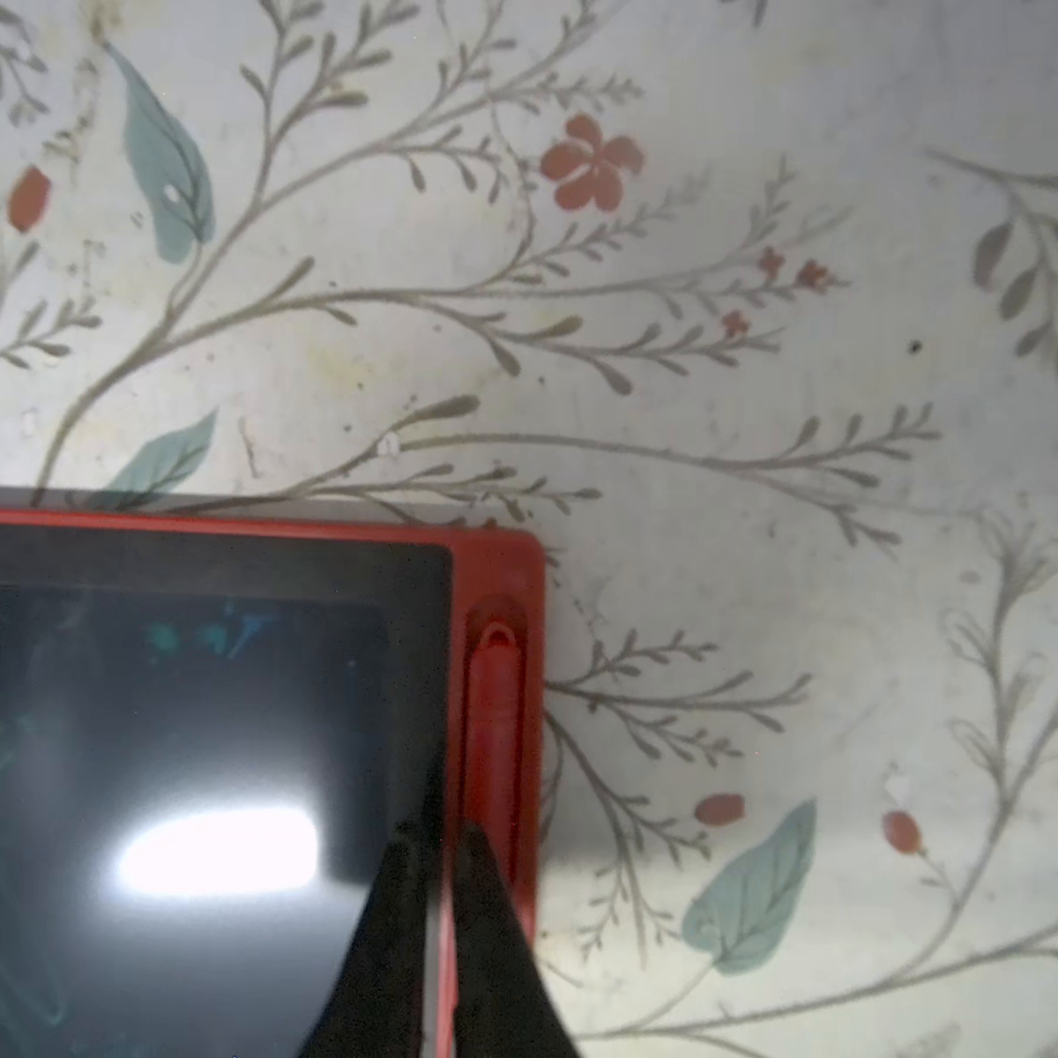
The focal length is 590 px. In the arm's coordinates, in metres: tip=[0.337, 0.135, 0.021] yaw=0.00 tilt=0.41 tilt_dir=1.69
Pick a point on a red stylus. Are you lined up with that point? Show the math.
Red stylus: pixel (492, 706)
Going straight down, the gripper lands at: (451, 821)
Gap right in the picture ≈ 0.007 m
Gap up in the picture ≈ 0.021 m
Picture right, in the arm's axes = (cos(yaw), sin(yaw)) = (cos(0.00), sin(0.00)) = (1.000, 0.000)
Picture up, in the arm's axes = (-sin(yaw), cos(yaw)) = (0.000, 1.000)
Move = gap right · picture right + gap up · picture up = 0.007 · (1.000, 0.000) + 0.021 · (0.000, 1.000) = (0.007, 0.021) m
Target = tip + move = (0.337, 0.135) + (0.007, 0.021) = (0.344, 0.156) m
Distance to move = √(0.007² + 0.021²) = 0.022 m
Lined up (within 0.02 m)? 0.022 ≥ 0.02, so no
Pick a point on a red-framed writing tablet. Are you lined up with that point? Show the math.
Red-framed writing tablet: pixel (83, 525)
Going straight down, the gripper lands at: (451, 821)
Gap right in the picture ≈ -0.063 m
Gap up in the picture ≈ 0.049 m
Picture right, in the arm's axes = (cos(yaw), sin(yaw)) = (cos(0.00), sin(0.00)) = (1.000, 0.000)
Picture up, in the arm's axes = (-sin(yaw), cos(yaw)) = (0.000, 1.000)
Move = gap right · picture right + gap up · picture up = -0.063 · (1.000, 0.000) + 0.049 · (0.000, 1.000) = (-0.063, 0.049) m
Target = tip + move = (0.337, 0.135) + (-0.063, 0.049) = (0.274, 0.184) m
Distance to move = √((-0.063)² + 0.049²) = 0.080 m
Lined up (within 0.02 m)? 0.080 ≥ 0.02, so no
